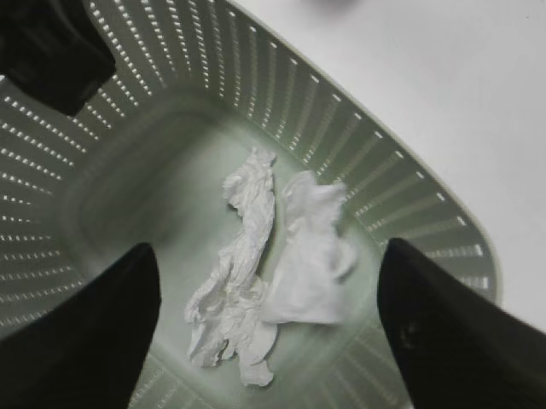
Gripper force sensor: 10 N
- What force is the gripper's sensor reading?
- 10 N
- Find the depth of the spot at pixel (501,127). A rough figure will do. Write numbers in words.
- twenty-six centimetres
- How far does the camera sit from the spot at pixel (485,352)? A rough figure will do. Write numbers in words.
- seven centimetres
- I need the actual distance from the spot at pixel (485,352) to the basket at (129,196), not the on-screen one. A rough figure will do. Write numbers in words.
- twenty-three centimetres
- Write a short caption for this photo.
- Looking down from a gripper's camera
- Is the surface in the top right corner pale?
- Yes, it is.
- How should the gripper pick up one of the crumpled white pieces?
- Pinch it gently near its middle and lift slowly, since it looks thin and could tear.
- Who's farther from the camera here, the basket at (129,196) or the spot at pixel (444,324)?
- the basket at (129,196)
